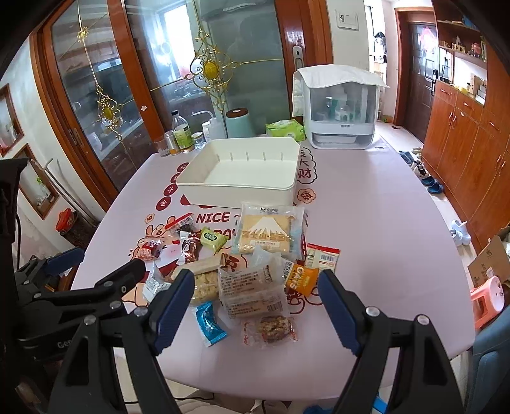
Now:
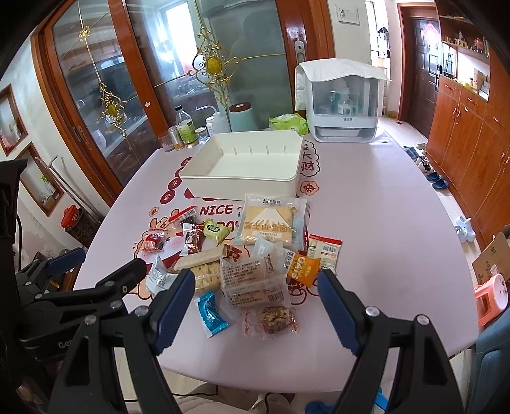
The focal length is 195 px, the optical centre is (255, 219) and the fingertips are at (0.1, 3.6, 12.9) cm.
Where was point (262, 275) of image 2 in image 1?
[261, 286]
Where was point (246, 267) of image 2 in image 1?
[245, 278]
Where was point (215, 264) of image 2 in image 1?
[212, 273]
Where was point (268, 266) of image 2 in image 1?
[266, 277]
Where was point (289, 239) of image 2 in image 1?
[287, 248]
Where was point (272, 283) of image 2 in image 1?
[271, 294]
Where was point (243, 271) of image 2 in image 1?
[241, 282]
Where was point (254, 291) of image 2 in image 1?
[253, 301]
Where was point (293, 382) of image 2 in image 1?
[291, 390]
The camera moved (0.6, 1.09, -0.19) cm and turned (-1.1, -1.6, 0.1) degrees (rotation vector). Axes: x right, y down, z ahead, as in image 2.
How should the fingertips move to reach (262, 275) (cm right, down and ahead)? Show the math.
Same point in image 1: (261, 286)
Lens distortion: small
With the camera's turn undone = (261, 286) rotated by (1.1, 1.6, -0.1) degrees = (267, 282)
Parallax in y = 282 - 275 = 7 px, too small to triangulate
Depth by eye ≈ 29.4 cm
Right of the camera ≈ 1.1 cm
Down from the camera ≈ 8.8 cm
From the fingertips = (right, down, depth) - fingertips = (1.1, 8.8, 29.4) - (0.1, 3.6, 12.9) = (1.0, 5.2, 16.5) cm
Between the fingers? no
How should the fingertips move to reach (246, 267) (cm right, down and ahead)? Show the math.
Same point in image 1: (245, 278)
Lens distortion: small
With the camera's turn undone = (245, 278) rotated by (1.1, 1.6, -0.1) degrees = (251, 274)
Parallax in y = 274 - 267 = 7 px, too small to triangulate
Depth by eye ≈ 30.4 cm
Right of the camera ≈ -1.4 cm
Down from the camera ≈ 7.8 cm
From the fingertips = (right, down, depth) - fingertips = (-1.4, 7.8, 30.4) - (0.1, 3.6, 12.9) = (-1.5, 4.2, 17.5) cm
Between the fingers? no
